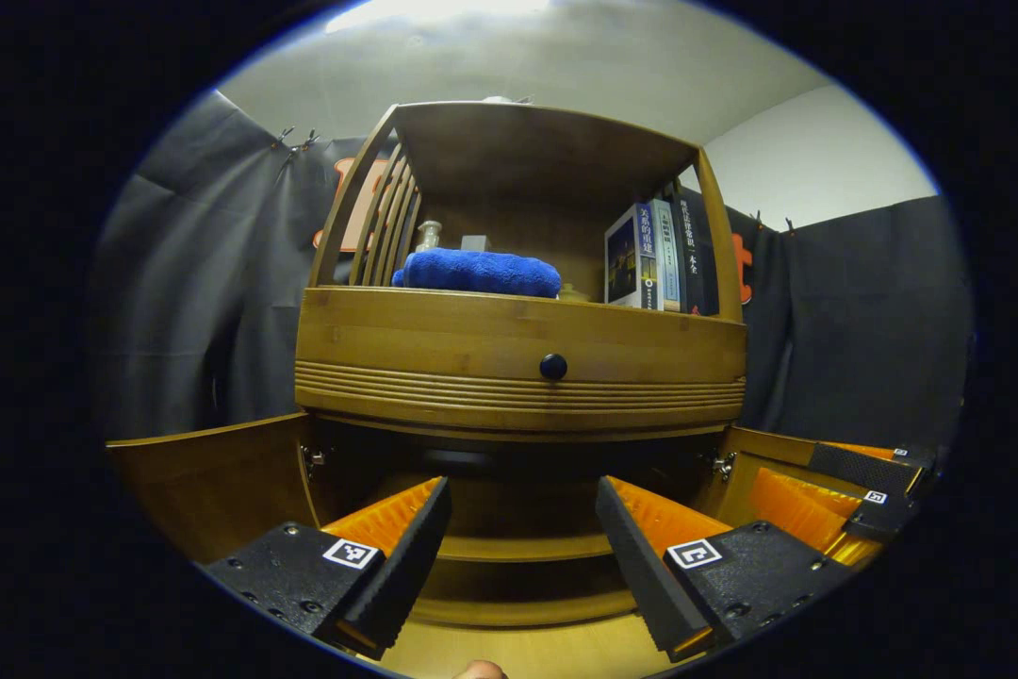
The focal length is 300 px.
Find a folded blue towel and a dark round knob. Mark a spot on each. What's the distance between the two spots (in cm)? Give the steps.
Folded blue towel: pixel (478, 272), depth ≈ 30.3 cm
Dark round knob: pixel (553, 366), depth ≈ 26.9 cm
Gap across the image ≈ 13.2 cm
Depth gap = 30.3 - 26.9 = 3.4 cm
Distance = √(gap across the image² + depth gap²) = √(13.2² + 3.4²) = 13.6 cm
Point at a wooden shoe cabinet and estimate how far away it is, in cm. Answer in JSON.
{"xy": [451, 335], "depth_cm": 27.2}
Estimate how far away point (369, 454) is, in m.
0.451
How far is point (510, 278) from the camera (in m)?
0.308
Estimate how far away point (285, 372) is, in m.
0.488
